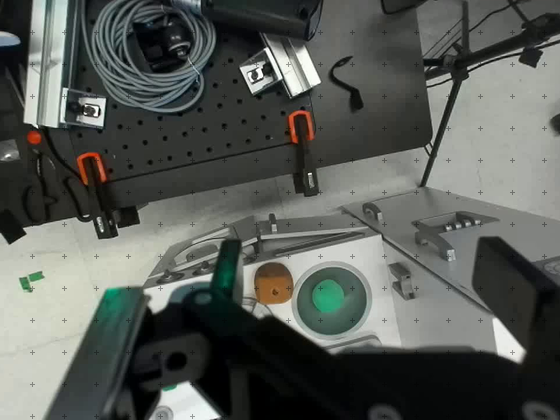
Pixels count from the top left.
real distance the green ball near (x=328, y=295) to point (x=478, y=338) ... 0.37 meters
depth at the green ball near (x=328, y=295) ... 0.86 meters
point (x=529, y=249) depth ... 0.58 meters
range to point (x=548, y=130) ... 1.29 meters
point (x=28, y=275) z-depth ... 1.28 meters
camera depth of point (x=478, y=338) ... 0.52 meters
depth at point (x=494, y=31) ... 1.22 meters
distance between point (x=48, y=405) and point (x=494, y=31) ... 1.75 meters
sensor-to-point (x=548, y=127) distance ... 1.29 meters
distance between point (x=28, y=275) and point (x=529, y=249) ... 1.30 meters
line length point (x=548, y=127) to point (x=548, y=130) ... 0.01 meters
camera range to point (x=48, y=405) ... 1.35 meters
